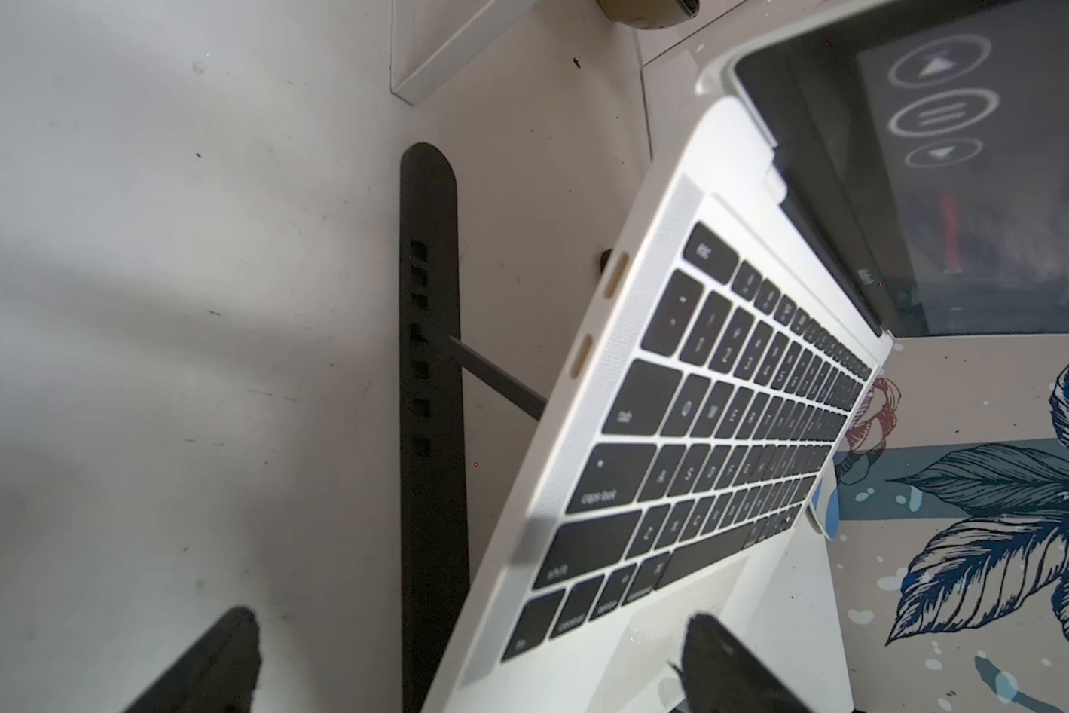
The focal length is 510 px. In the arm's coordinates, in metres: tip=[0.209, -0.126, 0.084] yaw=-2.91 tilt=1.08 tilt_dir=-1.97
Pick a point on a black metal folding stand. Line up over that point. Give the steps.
Black metal folding stand: at (432, 350)
Going straight down, the gripper lands at: (453, 628)
Error right in the image ≈ 0.047 m, ignoring height (the point only appears left of the landing spot because of the viewpoint)
Error up in the image ≈ 0.078 m
Image right, in the arm's axes = (cos(yaw), sin(yaw)) = (cos(-2.91), sin(-2.91)) = (-0.973, -0.230)
Image up, in the arm's axes = (-sin(yaw), cos(yaw)) = (0.230, -0.973)
Move = error right * image right + error up * image up = 0.047 * (-0.973, -0.230) + 0.078 * (0.230, -0.973) = (-0.028, -0.087) m
New position = tip + move = (0.209, -0.126) + (-0.028, -0.087) = (0.181, -0.213) m
Length of the move = sqrt((-0.028)^2 + (-0.087)^2) = 0.091 m
Lined up before the move (within 0.02 m)? 0.091 >= 0.02, so no
